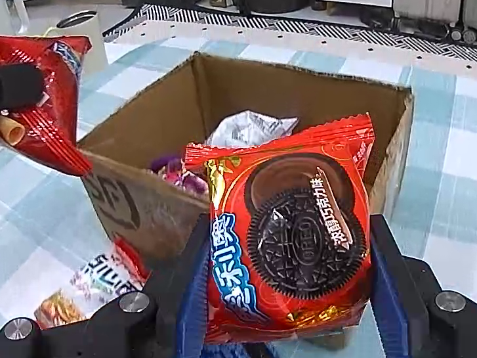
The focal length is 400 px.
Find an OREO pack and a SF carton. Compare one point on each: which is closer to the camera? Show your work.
OREO pack: pixel (292, 238), depth ~ 10.5 cm
SF carton: pixel (167, 192), depth ~ 23.4 cm
Compare the depths: 10.5 < 23.4
Closer: OREO pack
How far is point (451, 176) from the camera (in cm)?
40.0
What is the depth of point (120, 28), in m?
2.464
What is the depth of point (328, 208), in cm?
10.9
